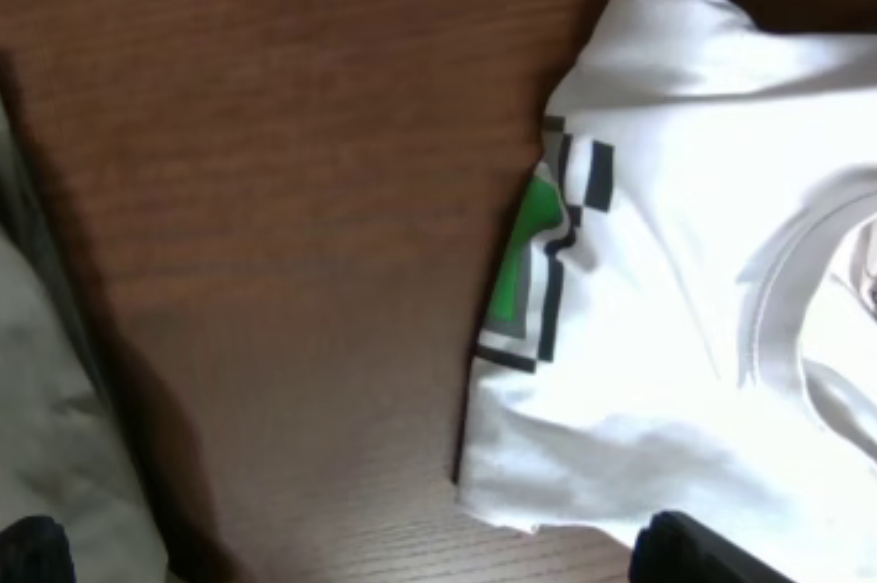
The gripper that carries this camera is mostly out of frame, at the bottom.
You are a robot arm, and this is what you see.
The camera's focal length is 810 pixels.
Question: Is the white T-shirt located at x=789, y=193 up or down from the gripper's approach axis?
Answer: down

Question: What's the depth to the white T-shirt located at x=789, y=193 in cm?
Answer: 27.0 cm

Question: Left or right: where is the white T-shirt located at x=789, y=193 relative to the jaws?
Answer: right

